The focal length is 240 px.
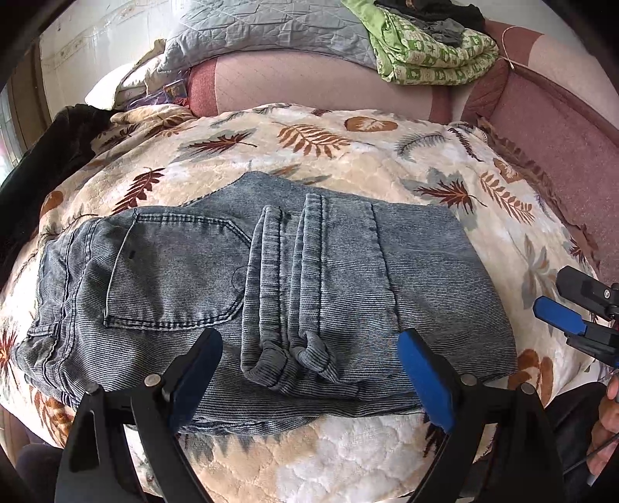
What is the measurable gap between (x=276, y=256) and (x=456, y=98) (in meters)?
0.814

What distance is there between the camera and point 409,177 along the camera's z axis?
0.987 ft

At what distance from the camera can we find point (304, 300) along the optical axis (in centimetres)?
15.6

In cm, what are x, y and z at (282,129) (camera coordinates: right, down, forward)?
(-4.6, -24.6, 37.6)

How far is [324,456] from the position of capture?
0.370 ft

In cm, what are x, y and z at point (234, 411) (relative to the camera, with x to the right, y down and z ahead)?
(-3.6, 7.1, 9.7)

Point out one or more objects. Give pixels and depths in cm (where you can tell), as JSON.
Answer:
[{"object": "dark garment", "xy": [50, 154]}, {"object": "green patterned cloth", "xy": [433, 50]}, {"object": "grey quilt", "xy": [270, 30]}, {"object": "leaf-print blanket", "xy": [348, 154], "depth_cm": 30.2}, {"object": "grey-blue jeans", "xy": [270, 286], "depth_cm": 16.4}]

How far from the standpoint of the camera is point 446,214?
227 millimetres

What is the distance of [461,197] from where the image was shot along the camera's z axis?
0.942 feet

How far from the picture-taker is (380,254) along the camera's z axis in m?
0.182

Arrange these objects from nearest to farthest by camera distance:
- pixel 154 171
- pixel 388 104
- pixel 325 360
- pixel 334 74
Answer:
pixel 325 360 → pixel 154 171 → pixel 334 74 → pixel 388 104

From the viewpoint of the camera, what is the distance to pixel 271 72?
0.455 meters

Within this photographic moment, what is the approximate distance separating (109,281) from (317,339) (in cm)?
15.3

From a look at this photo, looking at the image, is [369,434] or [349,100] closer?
[369,434]

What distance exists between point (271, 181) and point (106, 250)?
0.565 feet

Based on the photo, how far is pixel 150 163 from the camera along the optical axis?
320mm

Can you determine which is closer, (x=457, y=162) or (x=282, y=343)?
(x=282, y=343)

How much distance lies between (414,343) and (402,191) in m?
0.238
